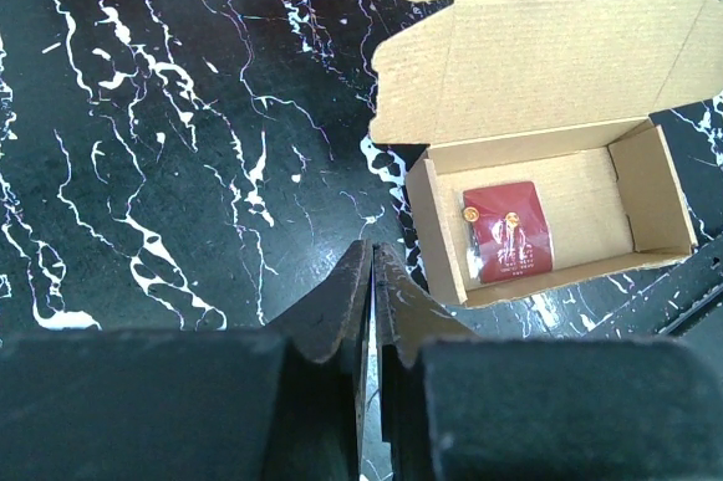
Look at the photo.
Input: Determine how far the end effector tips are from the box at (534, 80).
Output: Roughly 0.20 m.
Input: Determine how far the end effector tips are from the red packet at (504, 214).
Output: Roughly 0.23 m.
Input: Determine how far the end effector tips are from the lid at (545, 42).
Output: Roughly 0.20 m.
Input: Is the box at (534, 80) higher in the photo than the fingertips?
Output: Yes.
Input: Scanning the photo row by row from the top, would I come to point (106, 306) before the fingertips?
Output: No.
